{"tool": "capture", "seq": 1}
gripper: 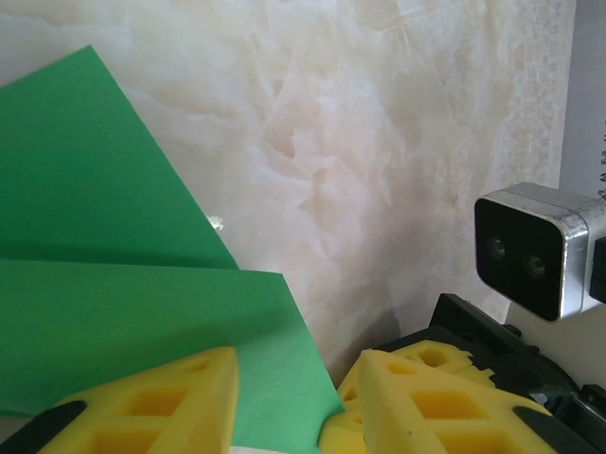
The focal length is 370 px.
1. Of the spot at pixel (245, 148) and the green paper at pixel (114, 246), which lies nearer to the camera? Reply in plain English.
That's the green paper at pixel (114, 246).
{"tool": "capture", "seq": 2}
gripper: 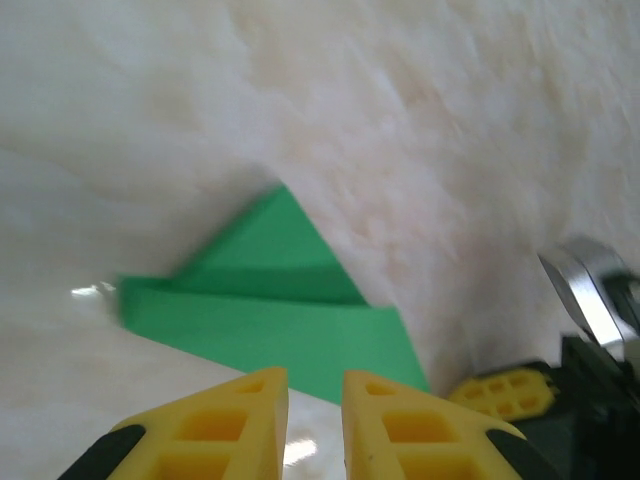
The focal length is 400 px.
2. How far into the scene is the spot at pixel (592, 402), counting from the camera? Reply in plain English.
It's about 160 millimetres away.
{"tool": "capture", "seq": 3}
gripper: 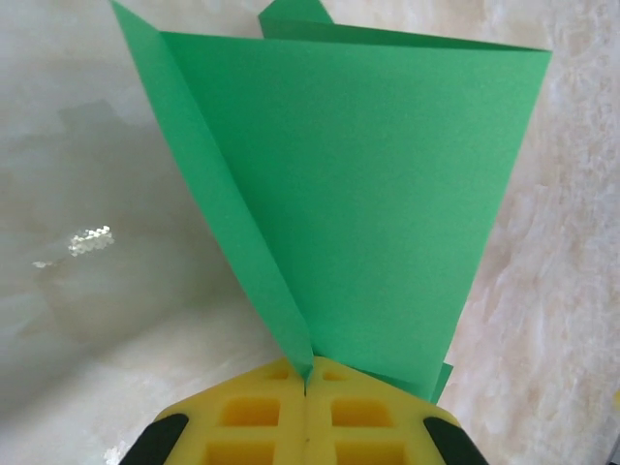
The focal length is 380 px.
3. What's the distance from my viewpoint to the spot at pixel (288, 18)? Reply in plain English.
I'd estimate 127 millimetres.
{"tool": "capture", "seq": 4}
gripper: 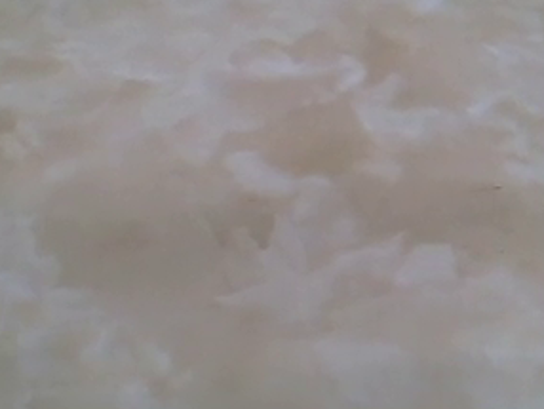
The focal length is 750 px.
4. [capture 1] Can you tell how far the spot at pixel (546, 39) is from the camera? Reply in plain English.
That's 384 millimetres.
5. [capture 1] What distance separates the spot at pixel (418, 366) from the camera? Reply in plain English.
It's 80 millimetres away.
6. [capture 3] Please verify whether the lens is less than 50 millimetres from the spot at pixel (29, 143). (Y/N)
N
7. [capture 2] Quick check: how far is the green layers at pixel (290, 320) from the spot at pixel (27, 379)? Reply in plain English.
~86 millimetres
